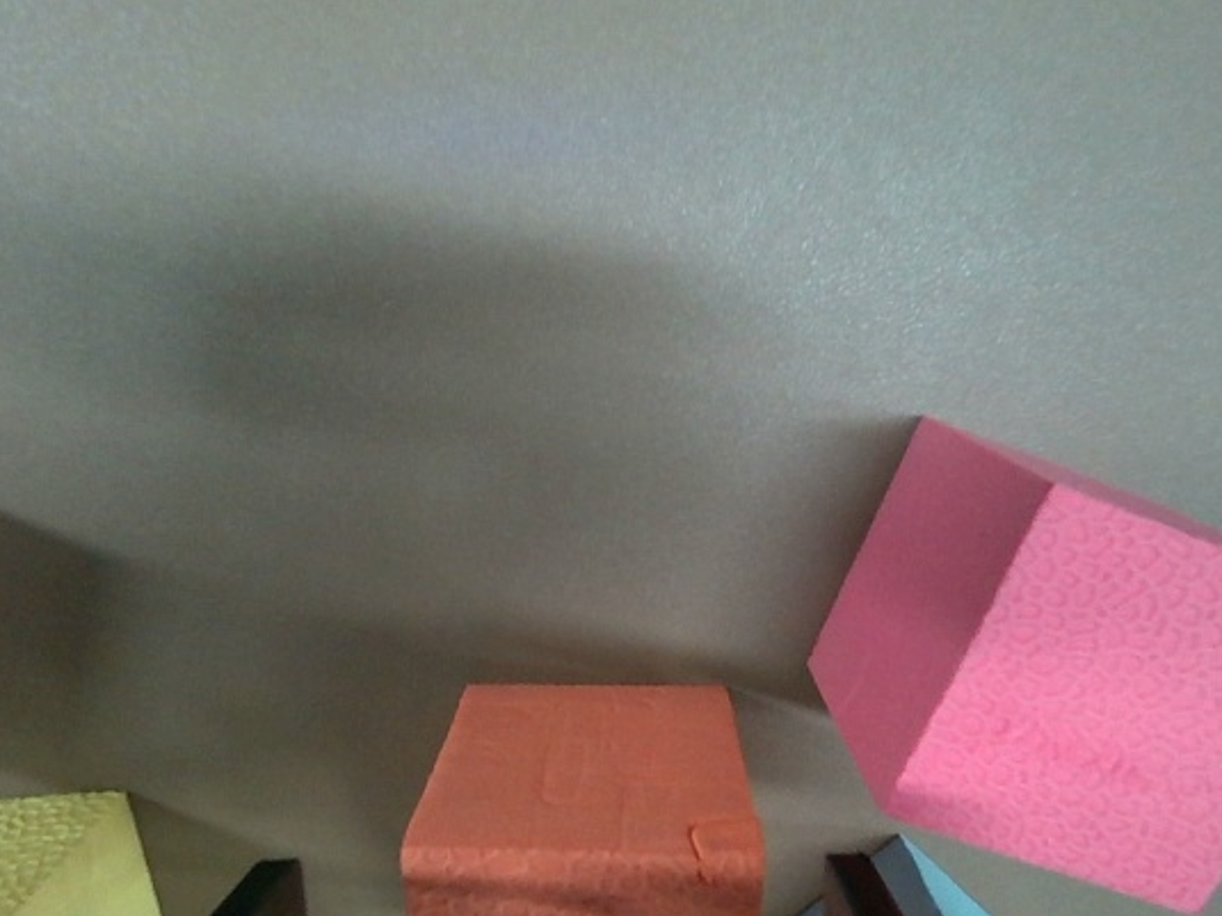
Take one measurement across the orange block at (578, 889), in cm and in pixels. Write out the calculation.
Actual size ≈ 5.3 cm
Edges: (405, 889), (761, 889)
Size in pixels = 761 − 405 = 356 px
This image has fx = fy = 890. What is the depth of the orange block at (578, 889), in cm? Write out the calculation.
Depth = focal length × actual size / size in pixels = 890 × 5.3 / 356 = 13.2 cm
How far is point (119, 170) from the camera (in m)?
0.17
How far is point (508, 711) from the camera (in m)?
0.18
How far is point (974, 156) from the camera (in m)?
0.17
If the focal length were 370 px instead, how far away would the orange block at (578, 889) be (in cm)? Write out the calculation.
Depth = focal length × actual size / size in pixels = 370 × 5.3 / 356 = 5.5 cm
